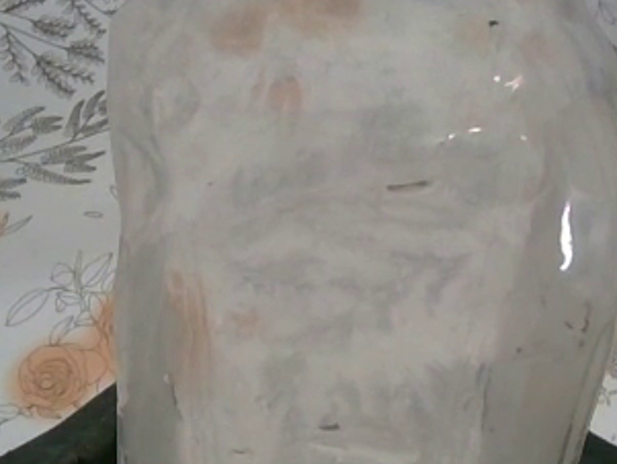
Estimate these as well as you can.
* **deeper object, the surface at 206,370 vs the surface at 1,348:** The surface at 1,348
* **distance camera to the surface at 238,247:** 72 millimeters
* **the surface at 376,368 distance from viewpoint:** 74 millimeters
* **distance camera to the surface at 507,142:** 70 millimeters
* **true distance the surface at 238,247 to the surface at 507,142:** 25 millimeters
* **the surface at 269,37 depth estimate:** 68 millimeters
